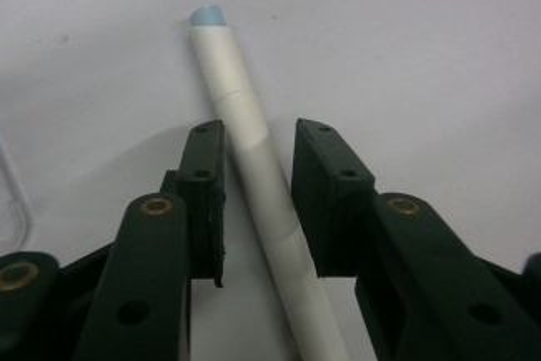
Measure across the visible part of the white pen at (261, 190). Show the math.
Actual size ≈ 1.2 cm
Opposite edges: (246, 196), (286, 182)
Size in the image = √((286 - 246)² + (196 - 182)²) = 42 px
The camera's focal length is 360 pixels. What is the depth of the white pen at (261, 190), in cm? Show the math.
Distance from the camera = focal length · actual size / size in the image = 360 · 1.2 / 42 = 10.3 cm
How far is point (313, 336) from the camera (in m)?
0.10
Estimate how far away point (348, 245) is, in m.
0.08
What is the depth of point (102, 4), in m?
0.11
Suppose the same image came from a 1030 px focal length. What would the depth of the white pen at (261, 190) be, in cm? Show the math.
Distance from the camera = focal length · actual size / size in the image = 1030 · 1.2 / 42 = 29.4 cm
